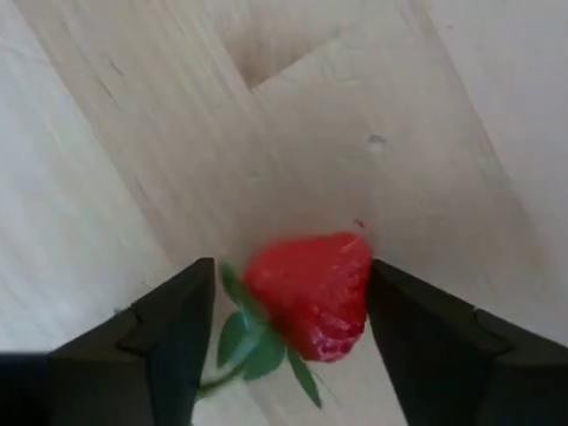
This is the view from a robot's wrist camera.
- Quick one: depth of the red strawberry near 311,292?
- Seen from the camera, the red strawberry near 311,292 lies at a depth of 3.8 in.
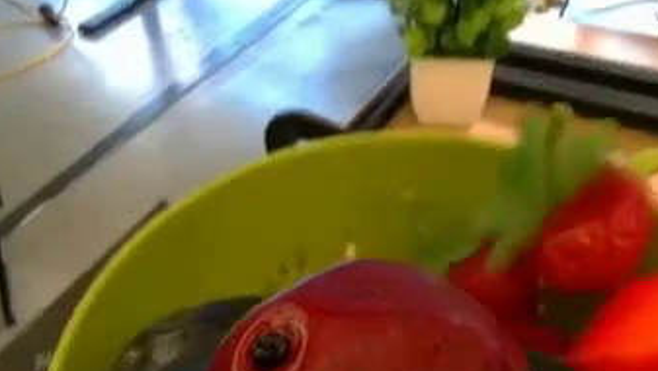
- Quick one: depth of the point at 43,190?
- Seen from the camera, the point at 43,190 lies at a depth of 73.4 in.
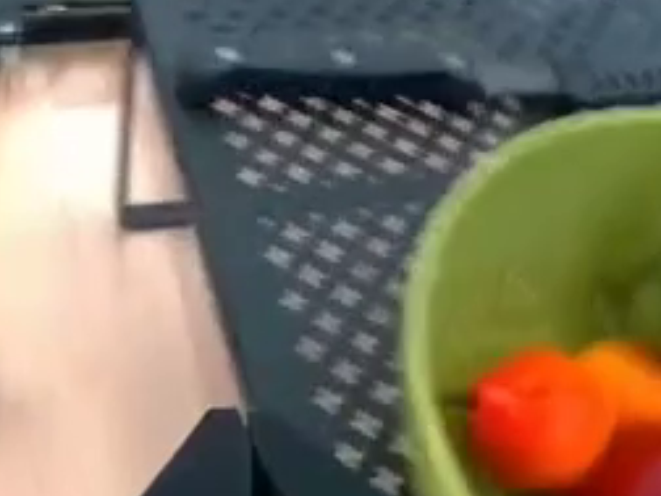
- Quick one: depth of the point at 649,350?
- Seen from the camera, the point at 649,350 lies at a depth of 8.5 in.
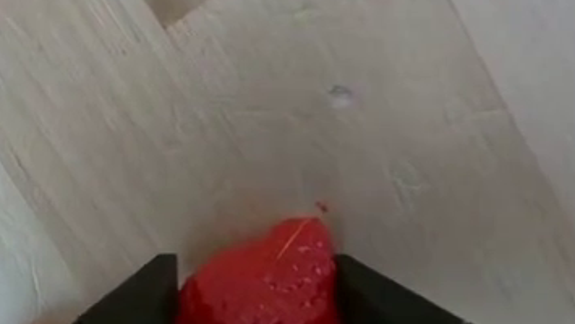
- Quick one: depth of the red strawberry near 263,305?
- Seen from the camera, the red strawberry near 263,305 lies at a depth of 3.5 in.
